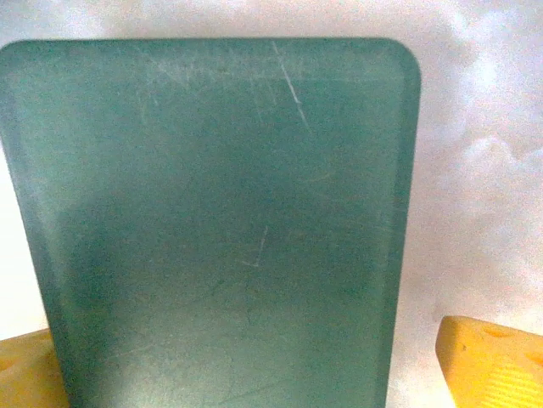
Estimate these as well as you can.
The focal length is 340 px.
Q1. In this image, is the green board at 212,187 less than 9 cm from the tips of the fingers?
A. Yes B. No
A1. A.

